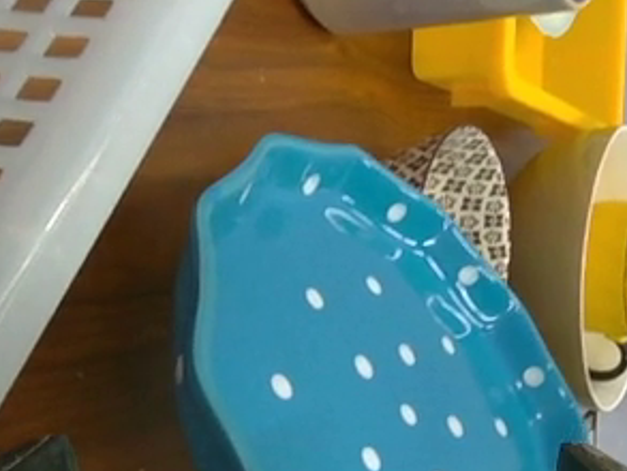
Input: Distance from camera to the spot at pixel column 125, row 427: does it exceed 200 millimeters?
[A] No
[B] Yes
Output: [B]
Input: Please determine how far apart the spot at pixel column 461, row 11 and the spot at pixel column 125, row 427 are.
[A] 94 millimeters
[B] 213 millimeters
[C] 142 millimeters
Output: [B]
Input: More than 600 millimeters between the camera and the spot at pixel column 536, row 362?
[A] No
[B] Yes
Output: [A]
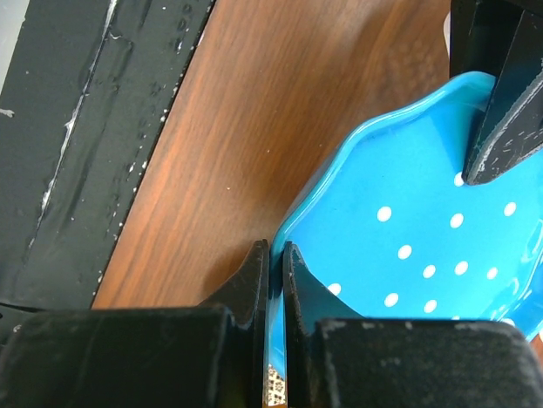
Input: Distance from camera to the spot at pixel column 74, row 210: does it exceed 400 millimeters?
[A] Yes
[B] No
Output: [B]
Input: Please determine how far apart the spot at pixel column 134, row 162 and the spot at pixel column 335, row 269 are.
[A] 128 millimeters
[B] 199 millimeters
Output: [B]
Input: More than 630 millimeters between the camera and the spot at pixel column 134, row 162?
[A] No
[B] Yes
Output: [A]
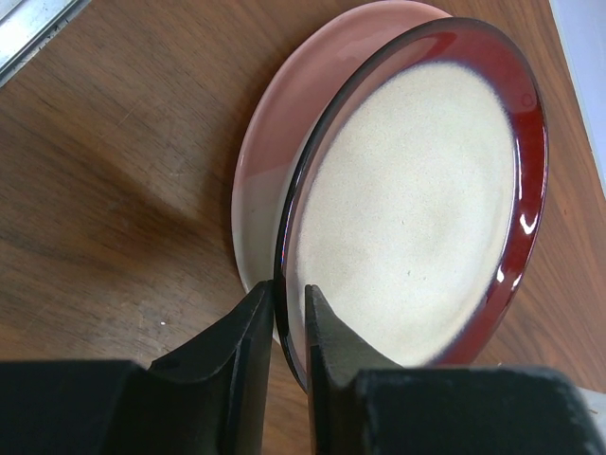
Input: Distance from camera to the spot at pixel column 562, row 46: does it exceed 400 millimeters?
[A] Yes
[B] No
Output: [B]
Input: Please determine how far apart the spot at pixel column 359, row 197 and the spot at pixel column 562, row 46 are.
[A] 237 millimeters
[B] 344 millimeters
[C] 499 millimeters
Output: [A]
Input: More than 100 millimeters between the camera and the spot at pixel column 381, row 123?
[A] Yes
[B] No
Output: [A]
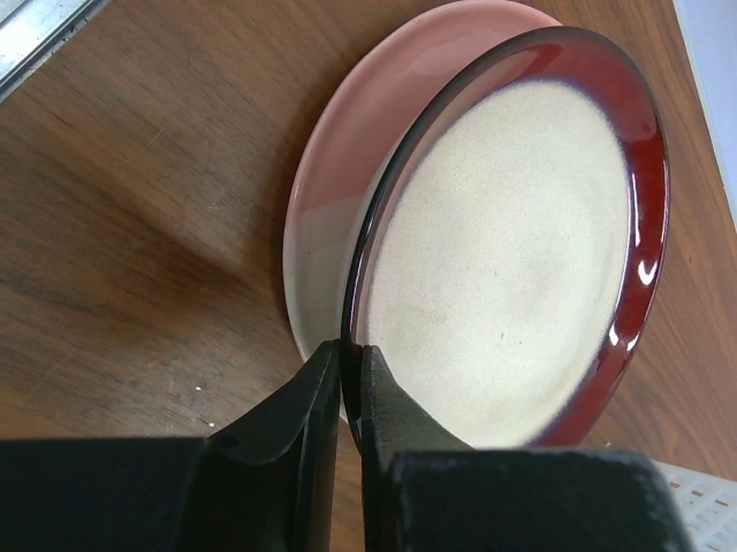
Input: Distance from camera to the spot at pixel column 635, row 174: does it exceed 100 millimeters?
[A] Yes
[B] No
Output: [A]
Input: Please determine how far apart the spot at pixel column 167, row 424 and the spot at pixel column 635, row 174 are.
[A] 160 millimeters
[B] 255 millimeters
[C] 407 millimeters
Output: [B]
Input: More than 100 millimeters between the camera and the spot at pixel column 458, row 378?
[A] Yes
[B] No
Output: [A]
